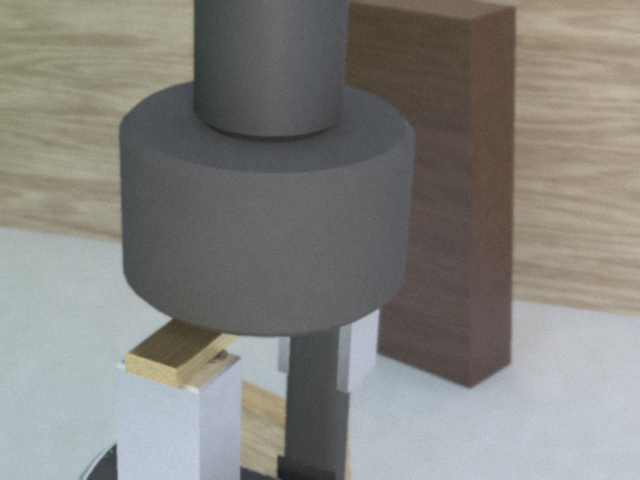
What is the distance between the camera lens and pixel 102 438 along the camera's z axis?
7.961 ft

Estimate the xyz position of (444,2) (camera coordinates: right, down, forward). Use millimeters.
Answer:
(230, -439, 2390)

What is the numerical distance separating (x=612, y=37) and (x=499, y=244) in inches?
19.43

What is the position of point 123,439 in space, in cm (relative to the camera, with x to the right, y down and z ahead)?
(-5.3, 5.4, 34.8)

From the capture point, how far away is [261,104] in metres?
0.332

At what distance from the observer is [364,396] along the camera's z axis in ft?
8.298

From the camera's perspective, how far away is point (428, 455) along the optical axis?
2.321 m

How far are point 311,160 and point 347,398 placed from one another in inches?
4.89

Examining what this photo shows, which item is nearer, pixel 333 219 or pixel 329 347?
pixel 333 219

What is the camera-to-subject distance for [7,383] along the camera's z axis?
264.5 cm

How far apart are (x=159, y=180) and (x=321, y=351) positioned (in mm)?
113

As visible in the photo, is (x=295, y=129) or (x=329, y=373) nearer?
(x=295, y=129)

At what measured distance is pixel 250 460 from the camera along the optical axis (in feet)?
6.907

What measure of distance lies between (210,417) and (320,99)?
0.088 meters

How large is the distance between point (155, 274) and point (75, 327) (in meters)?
2.586

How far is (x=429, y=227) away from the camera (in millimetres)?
2471

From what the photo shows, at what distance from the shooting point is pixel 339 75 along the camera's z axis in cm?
34.2

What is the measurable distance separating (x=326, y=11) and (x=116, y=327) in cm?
258.9

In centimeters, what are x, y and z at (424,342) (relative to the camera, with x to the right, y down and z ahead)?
(20.9, 20.5, 257.8)

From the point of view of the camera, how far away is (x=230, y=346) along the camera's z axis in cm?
275.4
